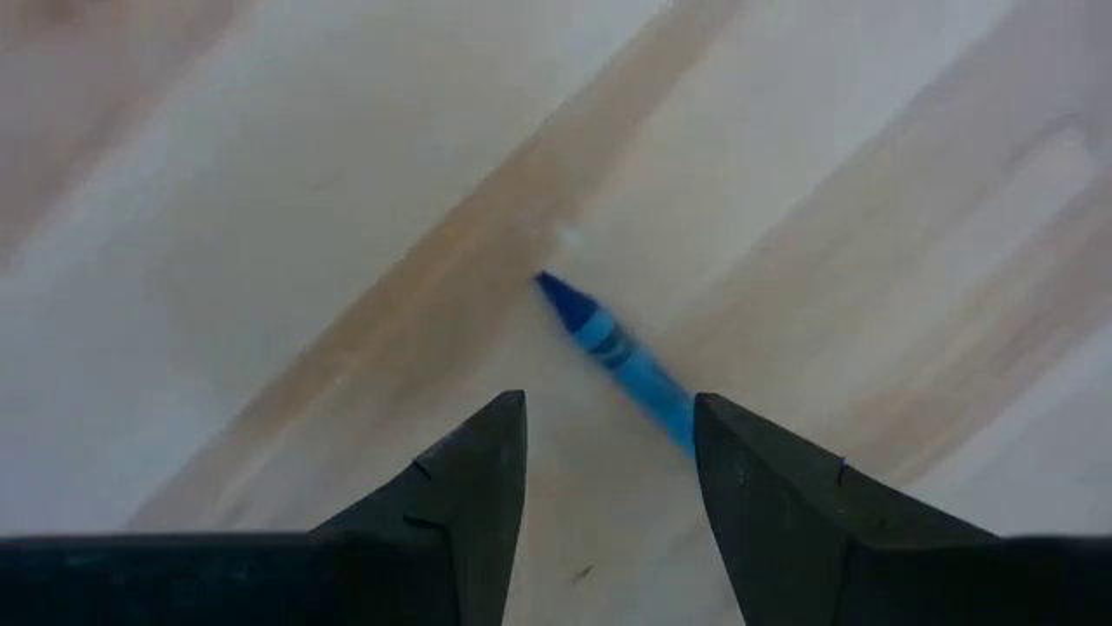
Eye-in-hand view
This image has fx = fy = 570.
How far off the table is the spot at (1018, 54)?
0 cm

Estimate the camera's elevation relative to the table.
11 cm

